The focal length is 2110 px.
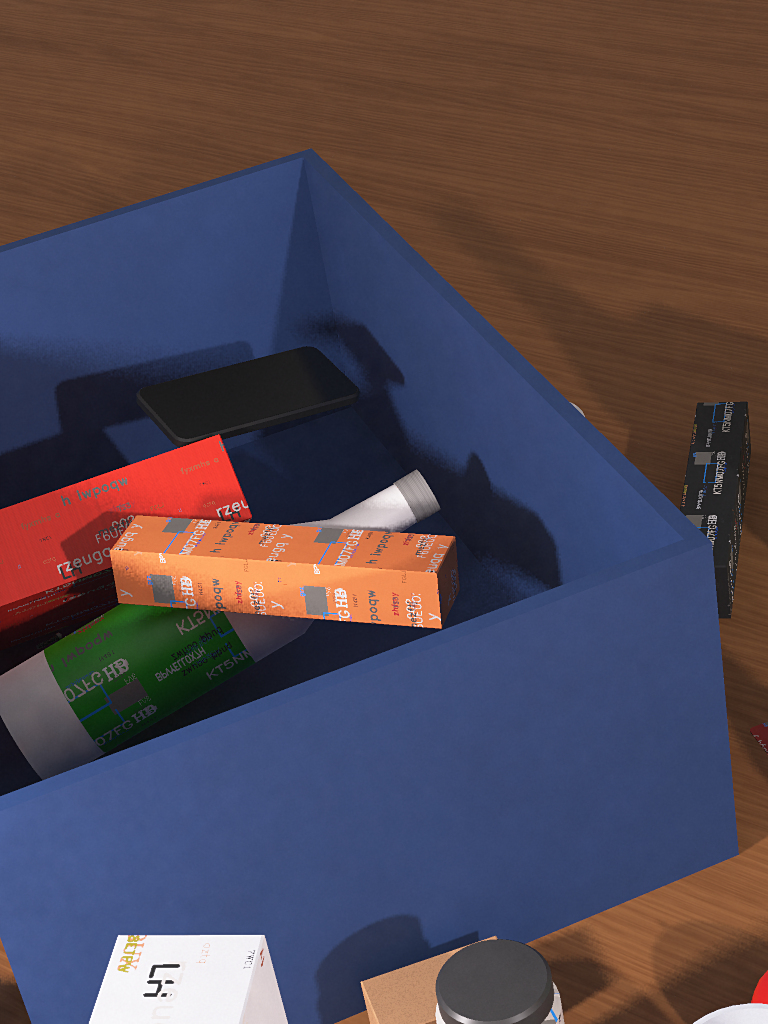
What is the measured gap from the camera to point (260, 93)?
2233mm

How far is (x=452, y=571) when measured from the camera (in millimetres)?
1252

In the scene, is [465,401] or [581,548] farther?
[465,401]

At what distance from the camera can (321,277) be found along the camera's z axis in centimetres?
160.3

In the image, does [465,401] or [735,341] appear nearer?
[465,401]

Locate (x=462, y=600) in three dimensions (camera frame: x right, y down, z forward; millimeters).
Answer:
(53, 60, 1437)

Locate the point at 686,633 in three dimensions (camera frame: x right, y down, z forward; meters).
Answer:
(0.158, 0.064, 1.104)

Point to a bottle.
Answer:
[159, 657]

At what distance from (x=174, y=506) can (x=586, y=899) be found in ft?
1.251

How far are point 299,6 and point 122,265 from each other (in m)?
0.981

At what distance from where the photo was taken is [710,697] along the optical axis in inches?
44.61

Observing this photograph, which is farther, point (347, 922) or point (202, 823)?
point (347, 922)

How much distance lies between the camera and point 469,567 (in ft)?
4.813

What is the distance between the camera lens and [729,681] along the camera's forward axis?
1328 mm

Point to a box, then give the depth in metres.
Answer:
(287,571), 1.246 metres

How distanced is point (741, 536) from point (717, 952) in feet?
1.263

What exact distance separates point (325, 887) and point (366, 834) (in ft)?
0.119

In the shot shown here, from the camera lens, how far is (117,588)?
128.7cm

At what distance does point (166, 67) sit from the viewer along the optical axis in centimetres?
233.6
